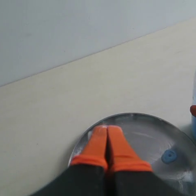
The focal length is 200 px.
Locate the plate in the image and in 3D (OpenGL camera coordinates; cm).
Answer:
(148,132), at (10.9, -7.5, -43.6)

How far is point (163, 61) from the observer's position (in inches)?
23.39

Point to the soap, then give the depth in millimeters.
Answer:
(168, 155), 398 millimeters

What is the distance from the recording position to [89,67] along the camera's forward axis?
59.9 cm

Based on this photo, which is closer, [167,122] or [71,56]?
[167,122]

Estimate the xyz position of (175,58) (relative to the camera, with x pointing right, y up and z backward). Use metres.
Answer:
(0.235, 0.120, -0.600)

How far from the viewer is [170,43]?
2.140 feet

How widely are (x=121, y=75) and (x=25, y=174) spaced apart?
0.337m

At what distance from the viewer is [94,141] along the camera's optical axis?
9.7 centimetres

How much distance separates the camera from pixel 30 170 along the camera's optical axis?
40.1 centimetres

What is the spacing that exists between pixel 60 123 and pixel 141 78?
0.820 ft

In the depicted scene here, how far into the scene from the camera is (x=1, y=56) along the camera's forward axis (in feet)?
1.676

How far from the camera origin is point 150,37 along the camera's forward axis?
68.6 centimetres

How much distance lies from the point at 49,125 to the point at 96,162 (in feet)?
1.335

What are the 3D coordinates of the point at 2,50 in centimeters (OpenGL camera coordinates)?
(-23.2, 11.7, -50.1)

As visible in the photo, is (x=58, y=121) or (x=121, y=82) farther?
(x=121, y=82)

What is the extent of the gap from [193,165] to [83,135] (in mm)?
218

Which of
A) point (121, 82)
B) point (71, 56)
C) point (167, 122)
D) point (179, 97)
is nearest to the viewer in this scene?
point (167, 122)

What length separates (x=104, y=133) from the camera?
0.106 metres
